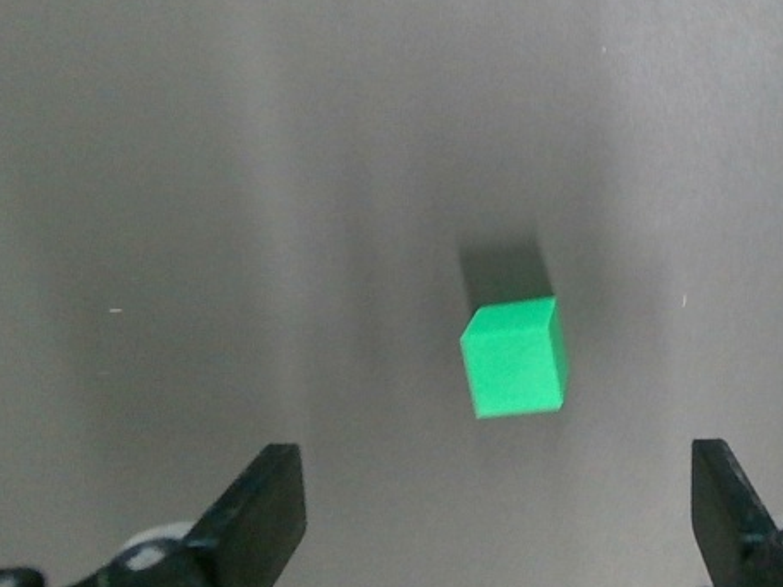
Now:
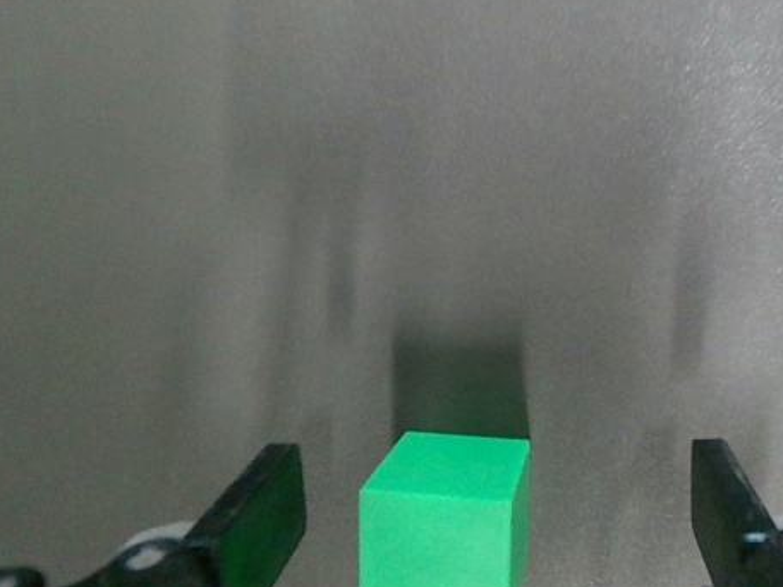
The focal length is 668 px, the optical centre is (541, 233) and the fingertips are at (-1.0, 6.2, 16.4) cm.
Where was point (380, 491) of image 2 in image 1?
[472, 337]
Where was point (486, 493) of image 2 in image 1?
[533, 323]
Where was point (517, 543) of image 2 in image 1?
[557, 350]
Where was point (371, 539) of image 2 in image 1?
[473, 365]
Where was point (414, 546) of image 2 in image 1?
[498, 363]
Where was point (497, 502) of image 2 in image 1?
[540, 329]
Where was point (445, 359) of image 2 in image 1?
[493, 256]
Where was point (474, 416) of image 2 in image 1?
[518, 287]
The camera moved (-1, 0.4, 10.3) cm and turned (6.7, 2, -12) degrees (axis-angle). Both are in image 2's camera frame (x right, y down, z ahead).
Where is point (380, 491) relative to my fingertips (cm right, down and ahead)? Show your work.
Match in image 1: (472, 337)
Lens distortion: small
Without the rotation = (472, 337) rotated by (-6.7, -2, 12) degrees = (417, 399)
Parallax in y = 399 − 491 = -92 px
Pixels from centre = 399 − 233 = 166 px
Depth = (focal length × move down − pixels from centre × move ahead) ÷ parallax = (668 × 0.4 − 166 × 10.3) ÷ (-92) = (267.2 − 1709.8) ÷ (-92) = -1442.6 ÷ (-92) = 15.7 cm
Right of the camera = (x − centre x) × depth ÷ focal length = (380 − 541) × 15.7 ÷ 668 = -3.8 cm
Down from the camera = (y − centre y) × depth ÷ focal length = (491 − 233) × 15.7 ÷ 668 = 6.1 cm
Offset = (right, down, depth) − fingertips = (-3.8, 6.1, 15.7) − (-1.0, 6.2, 16.4) = (-2.8, -0.1, -0.7) cm
Would the fingertips close on that exact spot? maybe
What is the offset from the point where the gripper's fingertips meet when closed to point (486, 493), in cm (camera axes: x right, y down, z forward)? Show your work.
Match in image 1: (533, 323)
Lens distortion: small
Without the rotation = (533, 323) rotated by (-6.7, -2, 12) degrees = (482, 398)
Parallax in y = 398 − 493 = -95 px
Pixels from centre = 398 − 233 = 165 px
Depth = (focal length × move down − pixels from centre × move ahead) ÷ parallax = (668 × 0.4 − 165 × 10.3) ÷ (-95) = (267.2 − 1699.5) ÷ (-95) = -1432.3 ÷ (-95) = 15.1 cm
Right of the camera = (x − centre x) × depth ÷ focal length = (486 − 541) × 15.1 ÷ 668 = -1.2 cm
Down from the camera = (y − centre y) × depth ÷ focal length = (493 − 233) × 15.1 ÷ 668 = 5.9 cm
Offset = (right, down, depth) − fingertips = (-1.2, 5.9, 15.1) − (-1.0, 6.2, 16.4) = (-0.2, -0.3, -1.3) cm
Would the fingertips close on that exact spot? yes
